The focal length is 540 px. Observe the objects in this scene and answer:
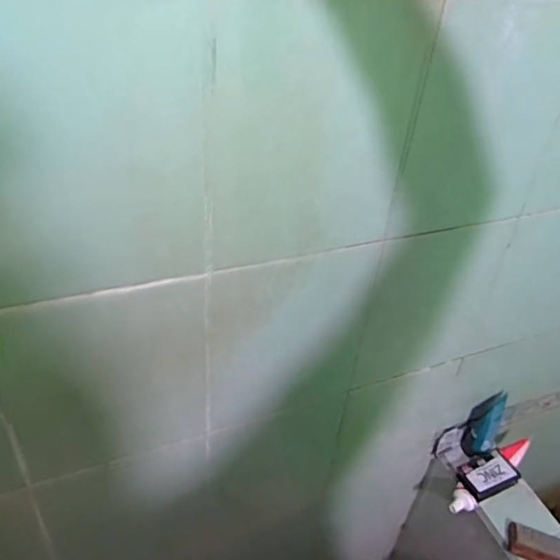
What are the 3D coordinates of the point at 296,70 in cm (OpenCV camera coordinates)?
(1.4, -17.1, 43.4)

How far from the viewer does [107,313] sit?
51.9cm

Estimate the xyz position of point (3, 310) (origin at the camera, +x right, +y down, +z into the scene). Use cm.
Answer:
(-23.4, 2.5, 46.7)

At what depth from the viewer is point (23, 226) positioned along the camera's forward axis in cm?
43.0

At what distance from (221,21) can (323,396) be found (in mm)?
529

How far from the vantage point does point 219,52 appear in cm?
40.1

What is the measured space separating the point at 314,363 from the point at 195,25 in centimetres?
43.9

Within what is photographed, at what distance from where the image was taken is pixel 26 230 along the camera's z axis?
17.05 inches

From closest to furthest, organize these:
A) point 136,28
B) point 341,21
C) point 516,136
point 136,28 < point 341,21 < point 516,136

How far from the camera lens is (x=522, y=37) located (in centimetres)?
50.9

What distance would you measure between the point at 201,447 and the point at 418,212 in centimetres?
41.0

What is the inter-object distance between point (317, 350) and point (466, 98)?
1.112ft

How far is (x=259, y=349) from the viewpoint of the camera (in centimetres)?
63.0

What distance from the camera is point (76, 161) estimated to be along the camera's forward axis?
1.362ft

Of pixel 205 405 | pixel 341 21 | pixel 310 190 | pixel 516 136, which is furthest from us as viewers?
pixel 205 405

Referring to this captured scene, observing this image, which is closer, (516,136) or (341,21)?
(341,21)

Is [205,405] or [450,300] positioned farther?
[450,300]

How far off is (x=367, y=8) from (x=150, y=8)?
17.1 cm

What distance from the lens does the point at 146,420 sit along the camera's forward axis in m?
0.633

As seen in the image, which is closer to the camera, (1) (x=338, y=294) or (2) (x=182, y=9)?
(2) (x=182, y=9)

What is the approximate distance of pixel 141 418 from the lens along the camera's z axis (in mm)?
628

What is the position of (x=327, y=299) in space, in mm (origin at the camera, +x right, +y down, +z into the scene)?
(55, 23, 621)

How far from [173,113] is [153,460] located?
0.442 m
